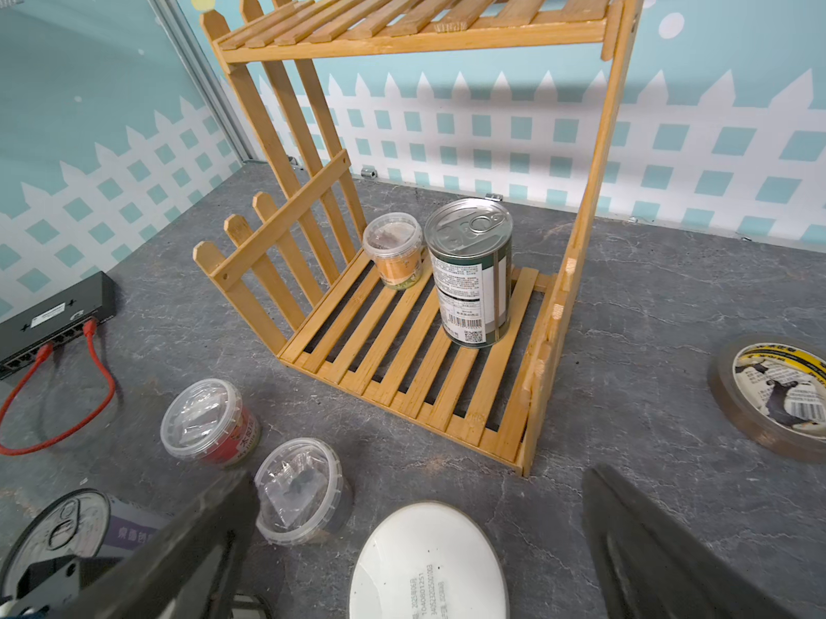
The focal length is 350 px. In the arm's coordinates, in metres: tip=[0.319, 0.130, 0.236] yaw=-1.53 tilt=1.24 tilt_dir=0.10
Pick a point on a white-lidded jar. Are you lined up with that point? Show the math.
White-lidded jar: at (427, 569)
Going straight down, the gripper lands at: (458, 578)
Gap right in the image ≈ -0.017 m
Gap up in the image ≈ 0.004 m
Image right, in the arm's axes = (cos(yaw), sin(yaw)) = (cos(-1.53), sin(-1.53)) = (0.041, -0.999)
Image up, in the arm's axes = (-sin(yaw), cos(yaw)) = (0.999, 0.041)
Move = gap right · image right + gap up · image up = -0.017 · (0.041, -0.999) + 0.004 · (0.999, 0.041) = (0.003, 0.017) m
Target = tip + move = (0.319, 0.130) + (0.003, 0.017) = (0.322, 0.147) m
Length of the move = √(0.003² + 0.017²) = 0.017 m
Lined up (within 0.02 m)? 0.017 < 0.02, so yes
